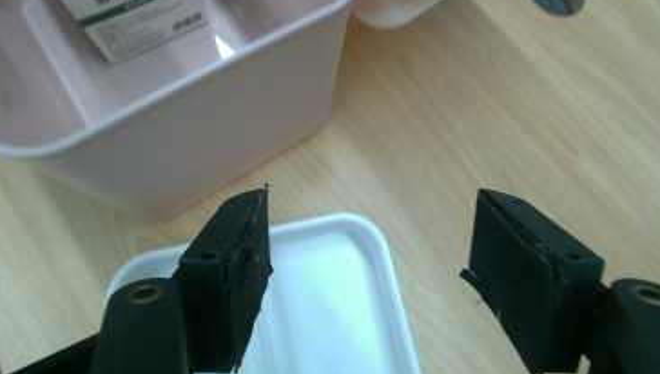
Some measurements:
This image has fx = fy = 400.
Q: Distance of the box at column 209, row 146 from camera < 20 inches? True or false?
A: True
Q: please estimate depth for the point at column 207, row 187
A: 9.8 inches
Q: Find the distance between the tray at column 345, row 336 and the camera.
A: 9.5 inches
Q: Please report the distance between the lens and the point at column 445, row 360.
A: 9.4 inches
Q: How far is the tray at column 345, row 336 to the box at column 209, row 146?
A: 5.4 inches
